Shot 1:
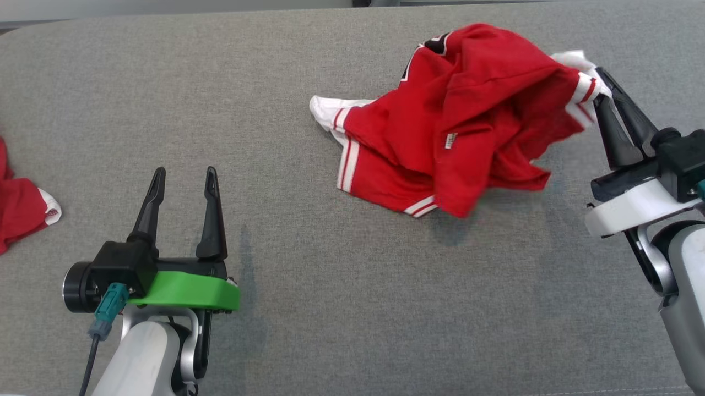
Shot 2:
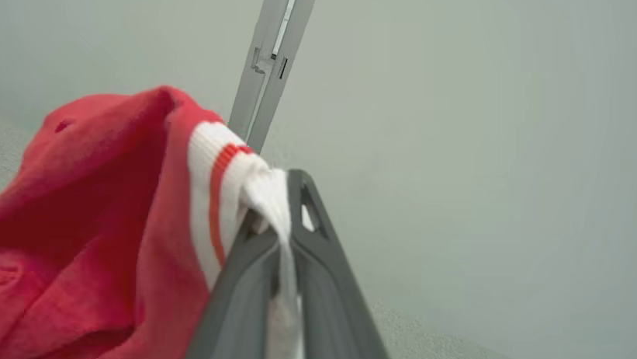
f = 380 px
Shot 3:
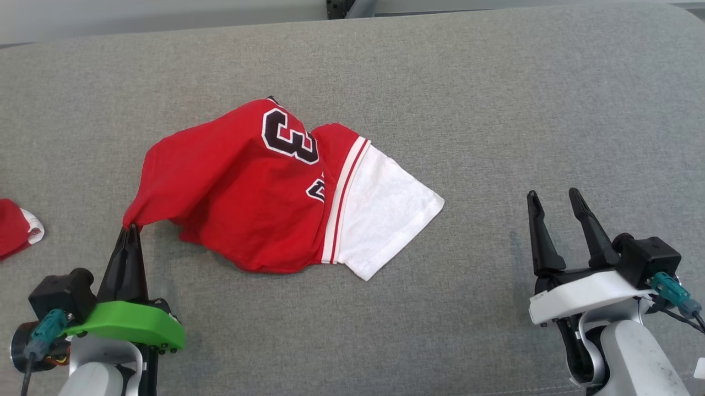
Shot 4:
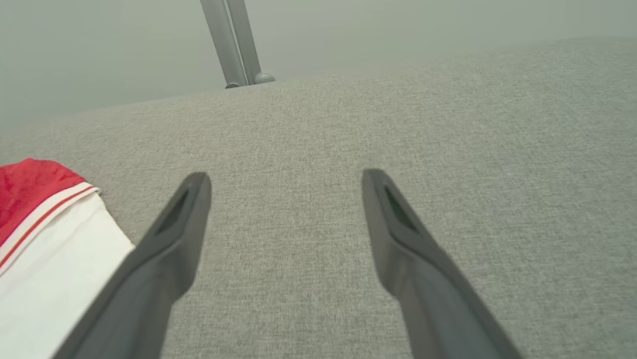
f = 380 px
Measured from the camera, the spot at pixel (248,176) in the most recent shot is 26.4 centimetres away.
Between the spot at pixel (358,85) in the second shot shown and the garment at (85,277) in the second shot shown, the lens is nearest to the garment at (85,277) in the second shot shown.
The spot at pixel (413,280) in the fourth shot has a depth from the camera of 8.1 centimetres.
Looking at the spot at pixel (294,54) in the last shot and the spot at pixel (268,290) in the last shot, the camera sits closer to the spot at pixel (268,290) in the last shot.
